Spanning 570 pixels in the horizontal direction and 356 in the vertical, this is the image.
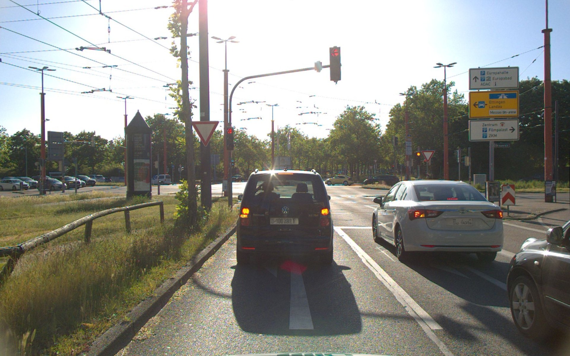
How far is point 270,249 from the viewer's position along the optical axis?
792cm

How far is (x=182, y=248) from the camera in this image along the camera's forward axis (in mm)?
8860

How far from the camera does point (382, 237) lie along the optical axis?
11.5 metres

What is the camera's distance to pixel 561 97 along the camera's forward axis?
62.7 meters

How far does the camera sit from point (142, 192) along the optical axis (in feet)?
97.7

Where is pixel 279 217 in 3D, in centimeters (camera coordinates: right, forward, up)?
(-17, 799, -67)

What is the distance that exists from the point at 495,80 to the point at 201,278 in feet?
63.7

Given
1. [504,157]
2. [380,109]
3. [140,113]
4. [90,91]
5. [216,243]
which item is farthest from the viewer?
[504,157]

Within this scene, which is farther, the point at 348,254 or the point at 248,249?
the point at 348,254

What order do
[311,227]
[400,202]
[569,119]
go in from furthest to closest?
[569,119]
[400,202]
[311,227]

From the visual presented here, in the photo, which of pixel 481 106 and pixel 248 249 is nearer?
pixel 248 249

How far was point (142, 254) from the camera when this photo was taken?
283 inches

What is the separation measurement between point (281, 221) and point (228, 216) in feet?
20.2

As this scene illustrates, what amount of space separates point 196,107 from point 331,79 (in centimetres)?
602

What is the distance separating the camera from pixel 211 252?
29.8 ft

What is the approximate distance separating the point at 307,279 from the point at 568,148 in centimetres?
6668

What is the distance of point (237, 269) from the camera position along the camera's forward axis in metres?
8.06

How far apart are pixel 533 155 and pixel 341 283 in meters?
68.0

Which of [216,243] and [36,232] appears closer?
[216,243]

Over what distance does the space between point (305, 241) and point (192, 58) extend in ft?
21.4

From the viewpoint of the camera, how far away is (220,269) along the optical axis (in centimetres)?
789

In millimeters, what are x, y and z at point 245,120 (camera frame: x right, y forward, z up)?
(-3052, 33335, 3664)

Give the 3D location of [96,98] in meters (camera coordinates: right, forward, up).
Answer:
(-9.69, 24.09, 3.68)
